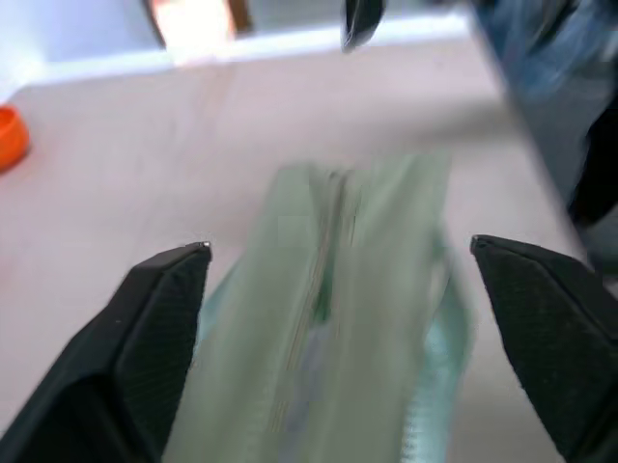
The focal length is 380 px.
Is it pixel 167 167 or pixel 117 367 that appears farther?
pixel 167 167

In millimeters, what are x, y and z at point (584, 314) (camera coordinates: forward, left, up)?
(62, -45, -14)

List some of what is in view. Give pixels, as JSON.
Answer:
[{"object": "pouch", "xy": [329, 318]}]

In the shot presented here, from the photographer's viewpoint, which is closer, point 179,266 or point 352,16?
point 179,266

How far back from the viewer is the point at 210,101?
54.8 cm

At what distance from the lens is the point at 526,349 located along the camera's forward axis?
7.8 cm

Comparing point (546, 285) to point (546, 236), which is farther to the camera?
point (546, 236)

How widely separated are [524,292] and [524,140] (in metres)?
0.40

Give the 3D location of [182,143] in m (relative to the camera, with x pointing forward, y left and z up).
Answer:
(0.491, 0.164, 0.115)

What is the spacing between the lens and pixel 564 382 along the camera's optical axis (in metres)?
0.07

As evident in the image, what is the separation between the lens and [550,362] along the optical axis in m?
0.07

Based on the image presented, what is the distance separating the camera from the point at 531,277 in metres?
0.08

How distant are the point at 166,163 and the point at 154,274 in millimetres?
427

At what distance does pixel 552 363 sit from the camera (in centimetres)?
6.9

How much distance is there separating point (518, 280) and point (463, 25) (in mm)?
632

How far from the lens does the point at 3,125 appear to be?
50.1cm

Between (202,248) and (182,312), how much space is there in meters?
0.03

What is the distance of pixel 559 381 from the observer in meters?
0.07
